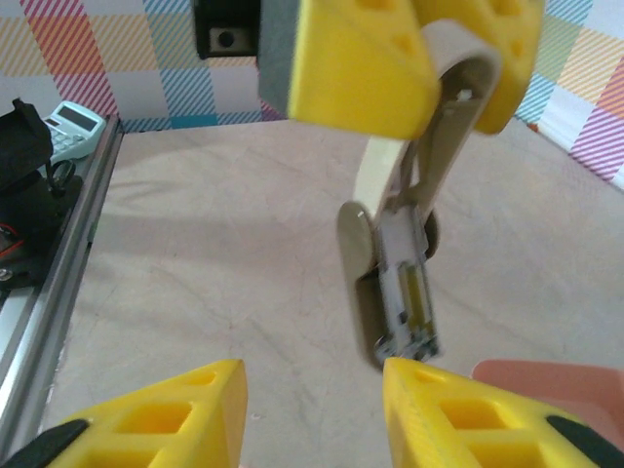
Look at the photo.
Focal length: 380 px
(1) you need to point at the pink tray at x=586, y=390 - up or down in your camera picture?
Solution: Down.
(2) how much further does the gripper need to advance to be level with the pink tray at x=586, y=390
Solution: Roughly 0.148 m.
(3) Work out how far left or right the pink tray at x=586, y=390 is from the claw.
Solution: Right: 0.218 m.
